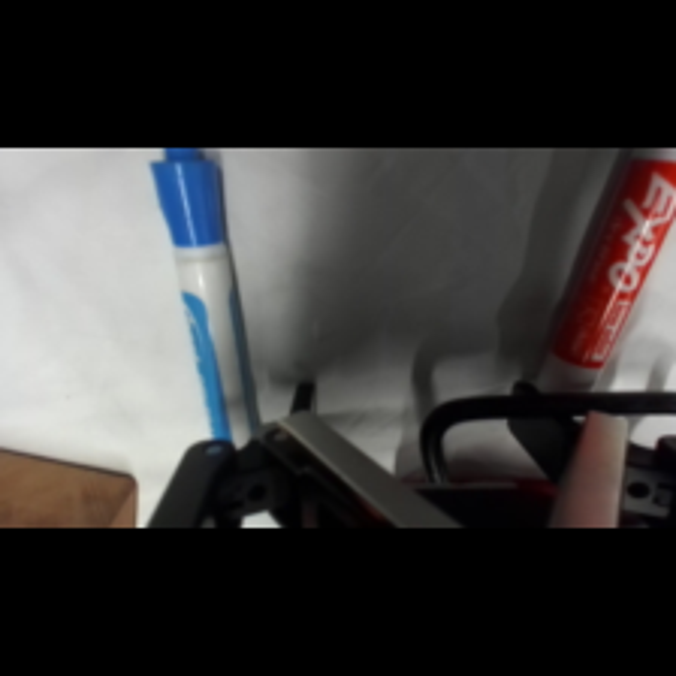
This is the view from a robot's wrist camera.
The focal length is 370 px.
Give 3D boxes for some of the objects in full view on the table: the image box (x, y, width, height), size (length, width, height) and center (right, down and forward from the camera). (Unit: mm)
- blue marker: [154, 148, 106, 299]; [104, 17, 17]; [-43, -9, 130] mm

